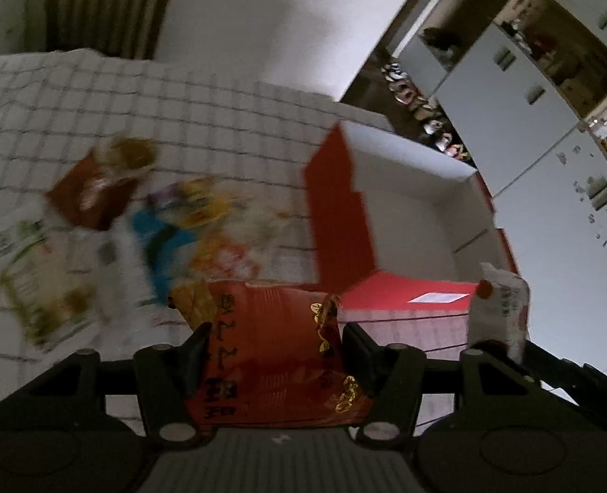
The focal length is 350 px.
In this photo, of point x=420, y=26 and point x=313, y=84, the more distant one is point x=420, y=26.
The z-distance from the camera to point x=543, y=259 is 162 cm.
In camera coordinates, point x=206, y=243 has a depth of 36 cm.
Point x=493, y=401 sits 7 cm from the camera.
